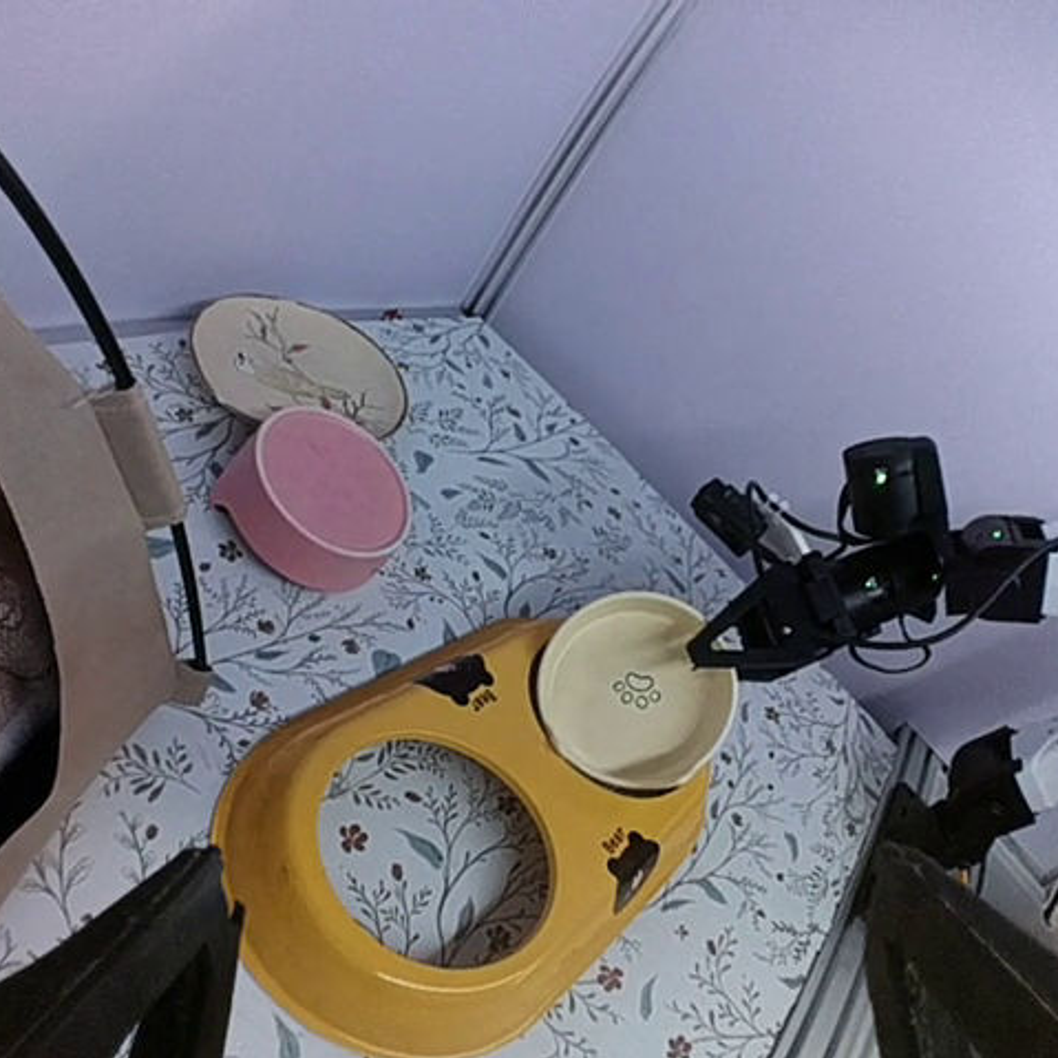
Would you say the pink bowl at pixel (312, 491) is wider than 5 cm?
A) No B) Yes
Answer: B
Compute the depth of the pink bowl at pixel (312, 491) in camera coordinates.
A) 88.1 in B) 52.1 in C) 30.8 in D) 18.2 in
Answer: D
